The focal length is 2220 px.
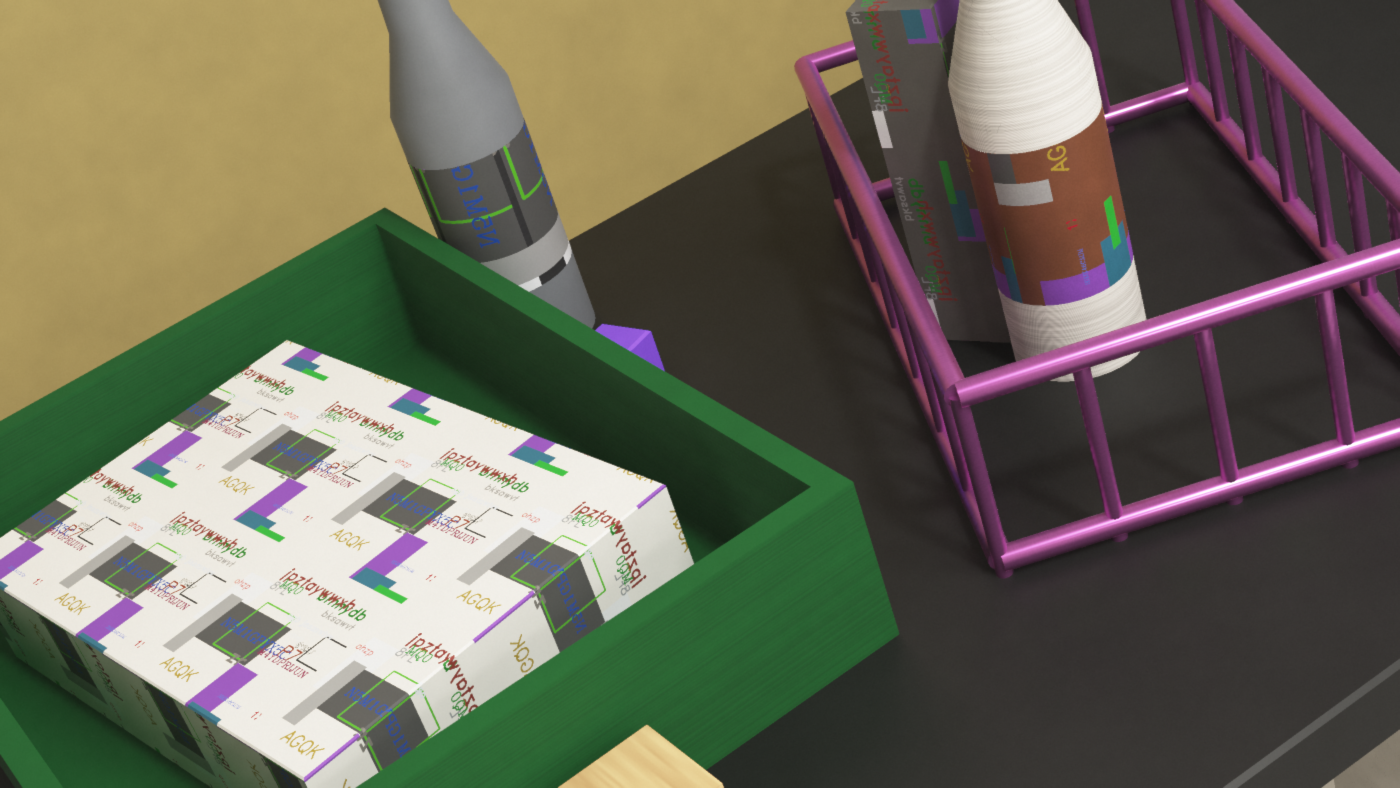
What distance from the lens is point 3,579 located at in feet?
3.168

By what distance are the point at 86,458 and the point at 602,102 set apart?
1.905 ft

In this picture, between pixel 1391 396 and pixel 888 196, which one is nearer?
pixel 1391 396

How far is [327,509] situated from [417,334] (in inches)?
9.03

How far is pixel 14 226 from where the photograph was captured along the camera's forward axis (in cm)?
136.8

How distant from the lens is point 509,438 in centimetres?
94.4

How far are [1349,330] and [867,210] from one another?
210mm

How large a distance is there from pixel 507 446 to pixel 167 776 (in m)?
0.194

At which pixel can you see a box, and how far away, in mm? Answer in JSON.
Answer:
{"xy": [323, 572], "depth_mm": 900}

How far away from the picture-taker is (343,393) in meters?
1.017

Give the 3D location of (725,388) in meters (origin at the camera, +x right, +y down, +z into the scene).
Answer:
(0.012, -0.003, 1.042)

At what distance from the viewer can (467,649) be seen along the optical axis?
832 mm

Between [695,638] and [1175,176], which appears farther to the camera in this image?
[1175,176]

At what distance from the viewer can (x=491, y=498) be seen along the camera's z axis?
91.0cm

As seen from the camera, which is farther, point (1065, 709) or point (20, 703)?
point (20, 703)

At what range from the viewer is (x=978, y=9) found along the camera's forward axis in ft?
2.920

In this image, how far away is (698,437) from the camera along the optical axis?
0.897 metres

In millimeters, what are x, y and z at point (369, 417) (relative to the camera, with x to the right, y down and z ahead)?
(-148, 10, 992)
